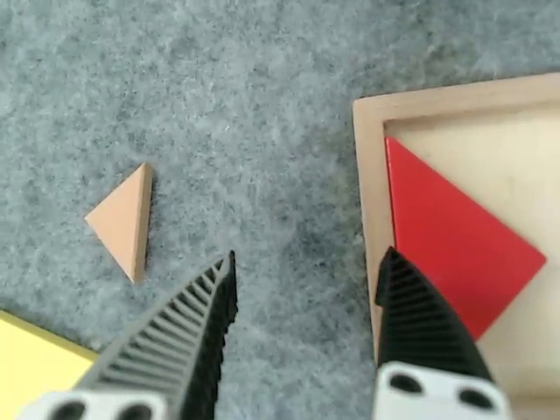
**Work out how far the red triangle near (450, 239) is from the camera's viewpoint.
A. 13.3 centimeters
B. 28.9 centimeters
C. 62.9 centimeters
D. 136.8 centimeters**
A

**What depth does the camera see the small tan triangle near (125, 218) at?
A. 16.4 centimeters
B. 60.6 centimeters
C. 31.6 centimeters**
A

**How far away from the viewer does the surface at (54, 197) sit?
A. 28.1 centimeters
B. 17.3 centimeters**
B

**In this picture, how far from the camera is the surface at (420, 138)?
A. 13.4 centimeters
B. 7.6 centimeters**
A

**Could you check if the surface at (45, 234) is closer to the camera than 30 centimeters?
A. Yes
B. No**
A

